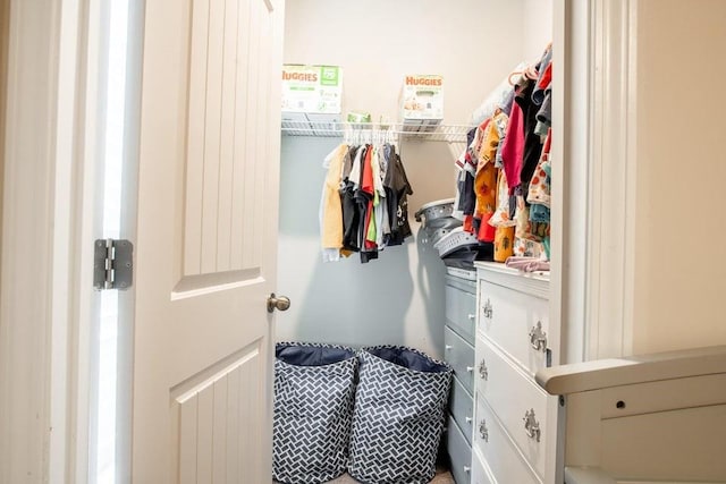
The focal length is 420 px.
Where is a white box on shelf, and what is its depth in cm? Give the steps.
Location: (312, 88)
Edges: (283, 85), (342, 92)
Span in the image = √((342 − 283)² + (92 − 85)²) = 59 px
Actual span ≈ 26.2 cm
Depth = focal length × actual span / span in the image = 420 × 26.2 / 59 = 186.5 cm
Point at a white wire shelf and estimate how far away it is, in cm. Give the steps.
Location: (377, 130)
Edges: (281, 128), (465, 133)
Span in the image = √((465 − 281)² + (133 − 128)²) = 184 px
Actual span ≈ 90.5 cm
Depth = focal length × actual span / span in the image = 420 × 90.5 / 184 = 206.6 cm
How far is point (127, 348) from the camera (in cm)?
75.7
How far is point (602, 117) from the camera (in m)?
0.750
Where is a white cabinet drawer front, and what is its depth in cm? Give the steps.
Location: (515, 324)
Edges: (482, 281), (546, 366)
Span in the image = √((546 − 482)² + (366 − 281)²) = 106 px
Actual span ≈ 29.0 cm
Depth = focal length × actual span / span in the image = 420 × 29.0 / 106 = 114.9 cm
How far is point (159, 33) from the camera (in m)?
0.783
